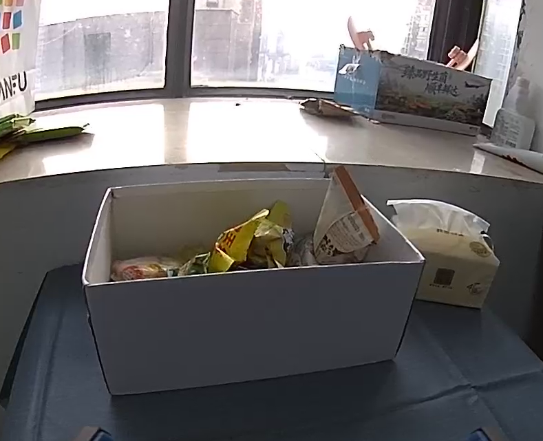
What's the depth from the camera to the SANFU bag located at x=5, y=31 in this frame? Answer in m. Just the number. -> 0.686
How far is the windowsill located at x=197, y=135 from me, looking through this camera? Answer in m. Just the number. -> 0.658
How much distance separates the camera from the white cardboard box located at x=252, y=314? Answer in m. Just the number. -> 0.341
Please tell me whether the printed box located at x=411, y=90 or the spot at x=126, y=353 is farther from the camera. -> printed box located at x=411, y=90
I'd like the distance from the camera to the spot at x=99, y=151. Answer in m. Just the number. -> 0.575
